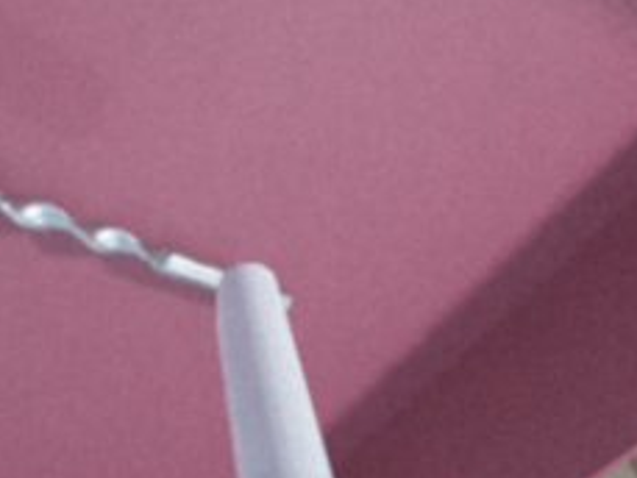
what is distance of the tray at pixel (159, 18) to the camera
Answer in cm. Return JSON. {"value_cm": 10.9}
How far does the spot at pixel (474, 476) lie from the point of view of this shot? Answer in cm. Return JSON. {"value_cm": 22.1}
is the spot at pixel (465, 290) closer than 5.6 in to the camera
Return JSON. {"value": false}
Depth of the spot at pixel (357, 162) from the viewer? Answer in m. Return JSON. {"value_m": 0.154}
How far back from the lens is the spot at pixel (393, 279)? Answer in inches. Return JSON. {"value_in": 7.5}
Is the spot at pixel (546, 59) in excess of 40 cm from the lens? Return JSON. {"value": false}
